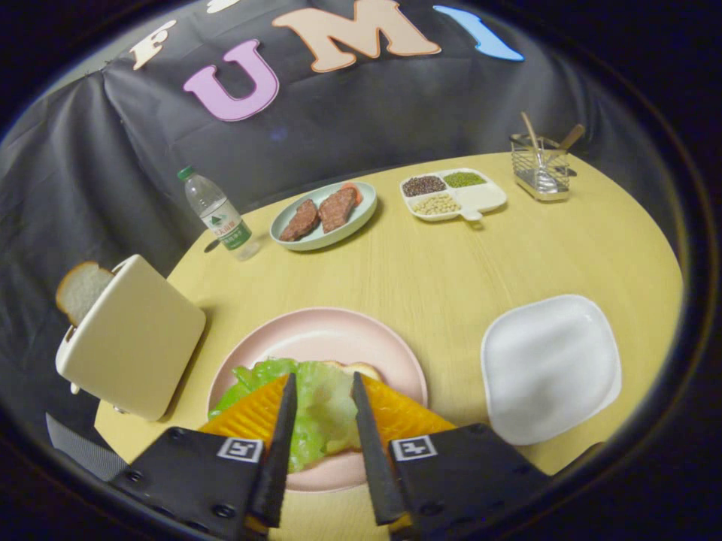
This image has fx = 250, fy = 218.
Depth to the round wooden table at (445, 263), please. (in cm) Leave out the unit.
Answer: 29.0
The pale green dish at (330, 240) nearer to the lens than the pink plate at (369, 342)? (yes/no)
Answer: No.
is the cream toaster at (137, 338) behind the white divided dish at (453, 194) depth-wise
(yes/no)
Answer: No.
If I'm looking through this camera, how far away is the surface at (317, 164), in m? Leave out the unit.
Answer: 0.667
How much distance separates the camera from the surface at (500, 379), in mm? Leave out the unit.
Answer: 160
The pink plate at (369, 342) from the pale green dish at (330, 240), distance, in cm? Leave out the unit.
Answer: 20.4
